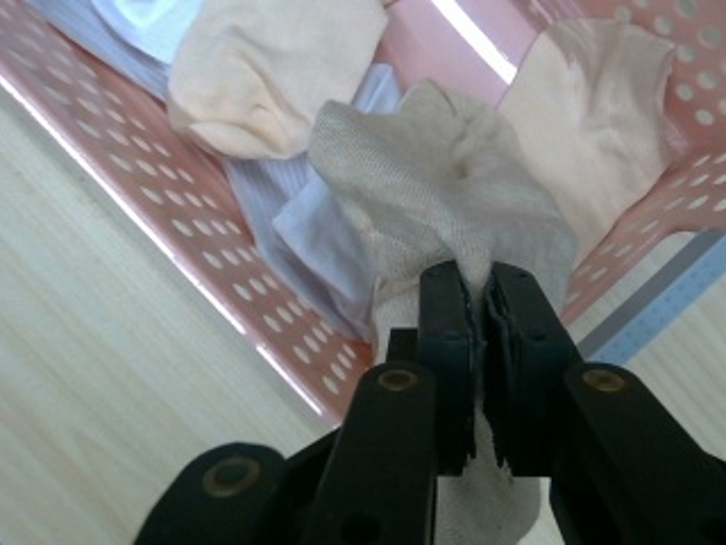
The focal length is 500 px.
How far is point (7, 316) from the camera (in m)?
0.234
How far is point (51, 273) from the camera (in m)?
0.233
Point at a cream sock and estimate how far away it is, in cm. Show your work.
Location: (275, 55)
Opposite edges: (171, 79), (361, 79)
Span in pixels = 361 - 171 = 190 px
Physical span ≈ 8.2 cm
Distance = focal length × physical span / span in pixels = 500 × 8.2 / 190 = 21.6 cm
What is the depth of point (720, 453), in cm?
26.1
